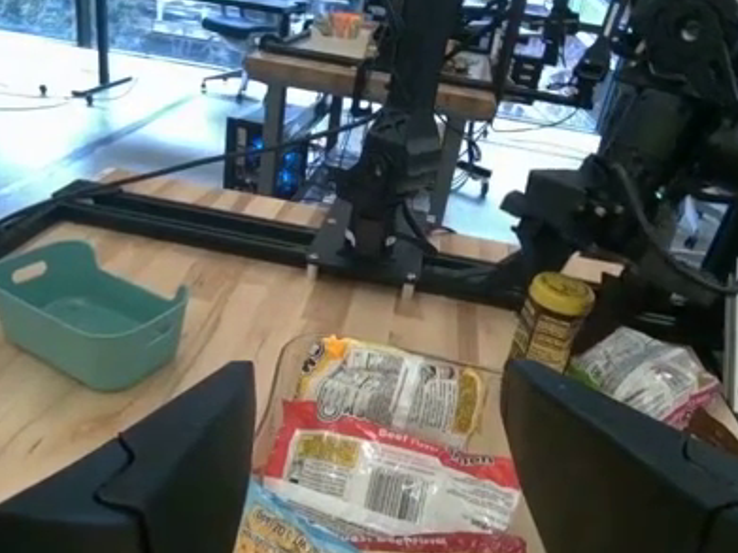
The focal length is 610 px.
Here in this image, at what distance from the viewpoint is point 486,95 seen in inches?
73.65

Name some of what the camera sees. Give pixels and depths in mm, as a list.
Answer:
- jar (550, 321): 496 mm

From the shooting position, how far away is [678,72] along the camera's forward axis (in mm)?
436

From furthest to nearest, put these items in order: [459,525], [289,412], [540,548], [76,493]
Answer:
[540,548] → [289,412] → [459,525] → [76,493]

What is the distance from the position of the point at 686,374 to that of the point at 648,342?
4.2cm

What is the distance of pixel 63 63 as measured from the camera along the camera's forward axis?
4.463 metres

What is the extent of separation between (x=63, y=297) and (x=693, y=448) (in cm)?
56.4

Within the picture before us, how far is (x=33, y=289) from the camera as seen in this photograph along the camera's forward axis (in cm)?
51.7

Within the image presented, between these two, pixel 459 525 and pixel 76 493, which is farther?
pixel 459 525

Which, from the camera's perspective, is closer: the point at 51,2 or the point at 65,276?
the point at 65,276

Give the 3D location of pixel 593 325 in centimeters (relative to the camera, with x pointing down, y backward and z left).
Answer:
(4.0, -50.7, -18.1)

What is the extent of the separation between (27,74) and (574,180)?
466.9 centimetres

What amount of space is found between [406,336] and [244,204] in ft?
1.093

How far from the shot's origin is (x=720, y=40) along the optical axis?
416 millimetres

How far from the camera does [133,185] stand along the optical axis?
0.817m

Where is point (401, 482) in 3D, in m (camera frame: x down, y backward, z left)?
(0.108, -0.320, -0.016)

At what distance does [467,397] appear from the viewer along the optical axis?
35.5cm

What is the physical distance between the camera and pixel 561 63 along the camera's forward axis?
2.405m
